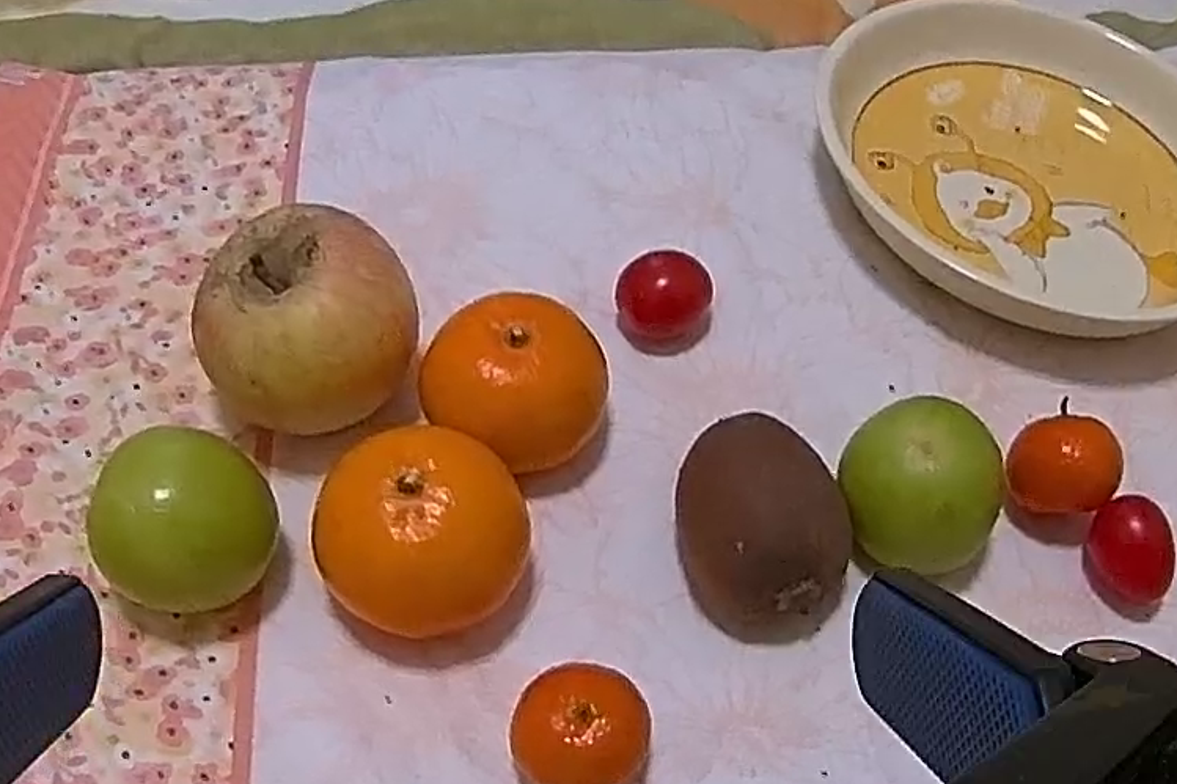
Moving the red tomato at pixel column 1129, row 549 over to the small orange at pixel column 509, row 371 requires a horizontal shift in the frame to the left.
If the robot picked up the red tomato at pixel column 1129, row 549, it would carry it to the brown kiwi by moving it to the left in the frame.
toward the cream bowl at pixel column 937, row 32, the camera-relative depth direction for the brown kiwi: farther
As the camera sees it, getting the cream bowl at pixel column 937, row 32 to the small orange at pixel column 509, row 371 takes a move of 0.20 m to the left, 0.15 m down and 0.15 m back.
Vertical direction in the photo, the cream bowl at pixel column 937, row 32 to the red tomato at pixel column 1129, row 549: down.
